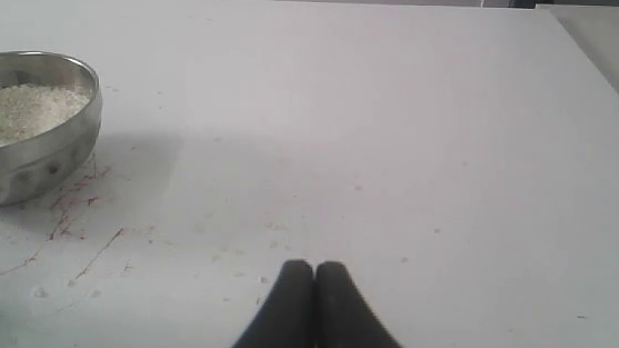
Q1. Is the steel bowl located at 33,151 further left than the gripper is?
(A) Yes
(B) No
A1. (A) Yes

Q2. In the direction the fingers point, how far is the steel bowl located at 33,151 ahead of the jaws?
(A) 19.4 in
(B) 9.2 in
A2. (B) 9.2 in

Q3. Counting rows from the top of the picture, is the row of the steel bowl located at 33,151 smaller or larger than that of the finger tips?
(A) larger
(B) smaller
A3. (B) smaller

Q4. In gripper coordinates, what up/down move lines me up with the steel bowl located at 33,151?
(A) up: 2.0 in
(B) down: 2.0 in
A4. (B) down: 2.0 in

